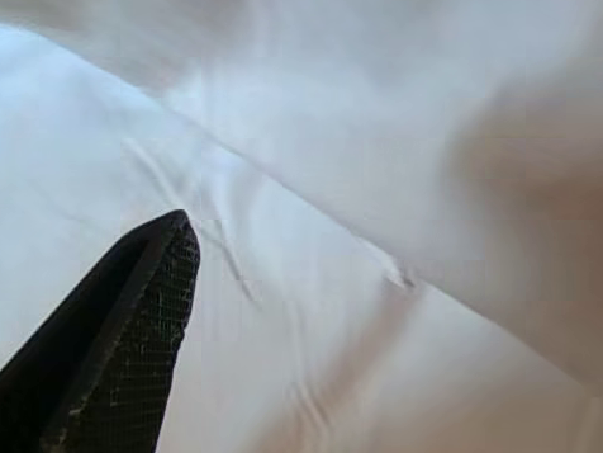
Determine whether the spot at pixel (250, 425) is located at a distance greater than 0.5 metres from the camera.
No
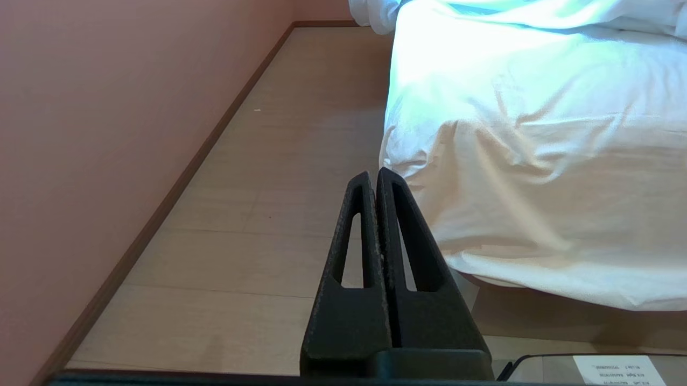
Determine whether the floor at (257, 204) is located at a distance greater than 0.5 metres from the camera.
Yes
